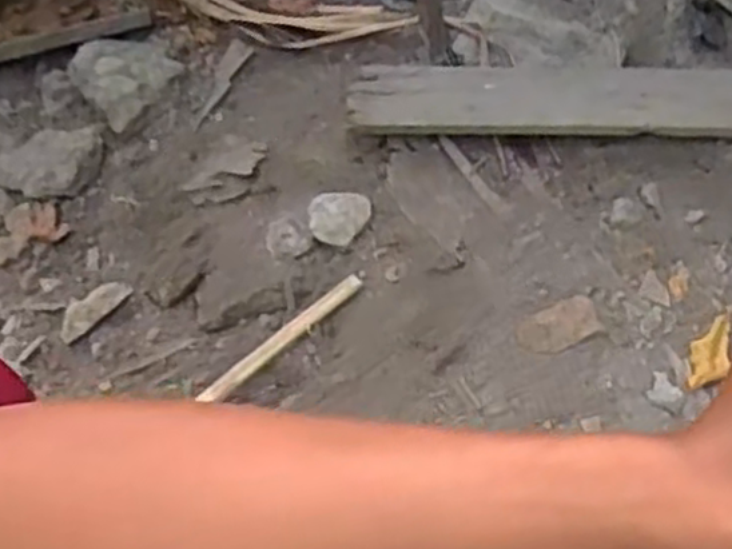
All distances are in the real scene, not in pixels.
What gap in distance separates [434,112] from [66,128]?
0.441 metres

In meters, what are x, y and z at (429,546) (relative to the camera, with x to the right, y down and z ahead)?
(0.017, 0.073, 0.261)

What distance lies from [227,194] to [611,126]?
16.74 inches

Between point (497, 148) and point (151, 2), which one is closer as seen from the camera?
point (497, 148)

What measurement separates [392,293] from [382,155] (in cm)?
17.6

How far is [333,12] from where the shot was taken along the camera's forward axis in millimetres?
1229

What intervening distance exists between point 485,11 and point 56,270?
555 mm

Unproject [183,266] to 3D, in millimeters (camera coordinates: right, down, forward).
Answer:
(-190, -8, 1044)

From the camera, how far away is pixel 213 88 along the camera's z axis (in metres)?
1.186

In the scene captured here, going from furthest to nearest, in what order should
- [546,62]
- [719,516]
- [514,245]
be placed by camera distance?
[546,62] → [514,245] → [719,516]

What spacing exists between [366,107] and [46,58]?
0.409 m

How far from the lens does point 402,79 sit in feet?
3.645

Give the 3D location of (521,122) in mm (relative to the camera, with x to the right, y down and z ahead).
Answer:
(170, -166, 1068)

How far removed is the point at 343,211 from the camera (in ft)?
3.386

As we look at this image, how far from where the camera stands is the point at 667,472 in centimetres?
25.3

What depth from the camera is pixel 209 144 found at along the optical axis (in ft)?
3.743

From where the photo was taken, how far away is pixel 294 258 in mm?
1019

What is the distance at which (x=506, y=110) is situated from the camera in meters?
1.074

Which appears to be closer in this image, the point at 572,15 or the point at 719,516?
the point at 719,516

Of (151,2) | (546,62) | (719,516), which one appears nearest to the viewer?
(719,516)

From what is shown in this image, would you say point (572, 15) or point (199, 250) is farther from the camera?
point (572, 15)

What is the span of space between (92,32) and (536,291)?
638 mm

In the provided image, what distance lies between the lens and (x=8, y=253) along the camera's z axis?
3.577ft
